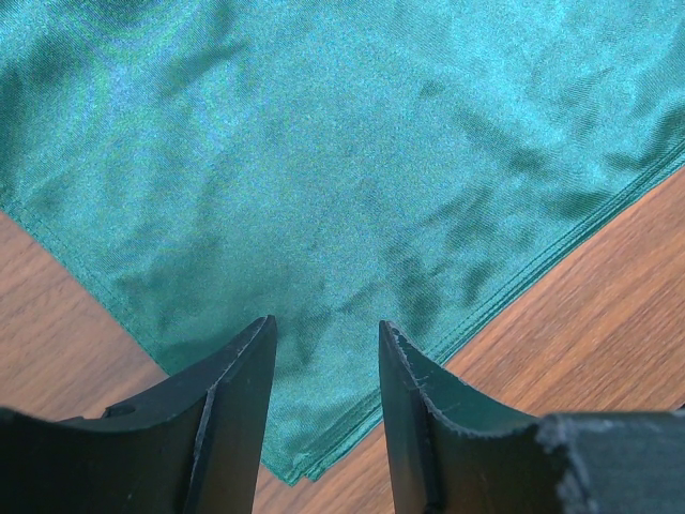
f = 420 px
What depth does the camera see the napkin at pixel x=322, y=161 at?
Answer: Roughly 189mm.
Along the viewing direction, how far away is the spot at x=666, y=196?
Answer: 231mm or so.
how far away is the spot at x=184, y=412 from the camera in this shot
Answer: Close to 69mm.
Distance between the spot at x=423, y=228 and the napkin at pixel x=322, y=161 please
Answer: Roughly 59mm.
